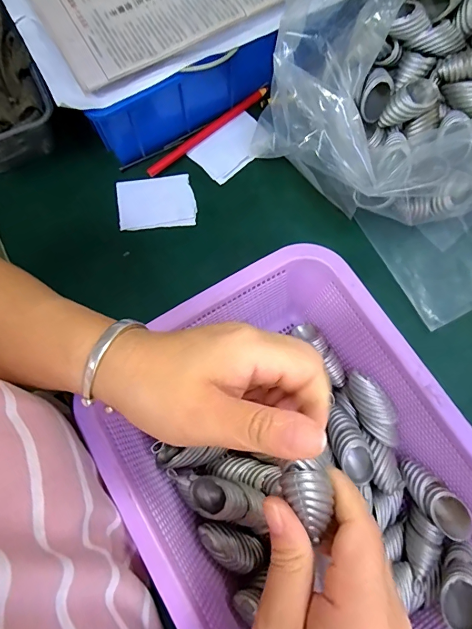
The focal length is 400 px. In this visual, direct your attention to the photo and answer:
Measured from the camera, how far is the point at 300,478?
189mm

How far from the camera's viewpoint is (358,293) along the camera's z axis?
0.976 feet

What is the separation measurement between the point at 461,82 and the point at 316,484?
322mm

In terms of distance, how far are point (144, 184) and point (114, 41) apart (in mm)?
124

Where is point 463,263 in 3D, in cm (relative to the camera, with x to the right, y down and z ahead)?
(22.7, -5.1, 39.3)

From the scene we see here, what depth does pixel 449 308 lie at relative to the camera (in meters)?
0.378

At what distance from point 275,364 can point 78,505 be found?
13.2cm

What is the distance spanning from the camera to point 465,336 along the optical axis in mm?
371

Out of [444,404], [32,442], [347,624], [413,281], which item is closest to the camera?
[347,624]

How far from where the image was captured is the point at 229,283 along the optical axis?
0.981 feet

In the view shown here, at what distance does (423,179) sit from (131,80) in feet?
0.833

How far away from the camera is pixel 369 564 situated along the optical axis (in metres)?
0.173

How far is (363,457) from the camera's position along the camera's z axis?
12.14 inches

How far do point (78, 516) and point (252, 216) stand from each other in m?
0.295

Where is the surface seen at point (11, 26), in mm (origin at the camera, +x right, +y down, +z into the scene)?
(-213, -274, 377)

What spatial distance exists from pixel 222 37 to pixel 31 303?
0.936ft

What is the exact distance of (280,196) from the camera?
405 millimetres

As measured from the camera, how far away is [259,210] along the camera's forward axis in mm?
403

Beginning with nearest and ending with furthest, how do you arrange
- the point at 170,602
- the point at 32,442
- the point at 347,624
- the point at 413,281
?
the point at 347,624, the point at 32,442, the point at 170,602, the point at 413,281

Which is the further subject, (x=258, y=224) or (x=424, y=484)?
(x=258, y=224)

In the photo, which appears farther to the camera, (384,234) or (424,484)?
(384,234)

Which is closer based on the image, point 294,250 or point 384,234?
point 294,250

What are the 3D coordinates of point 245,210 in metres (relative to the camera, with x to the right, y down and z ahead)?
(0.010, -0.106, 0.404)
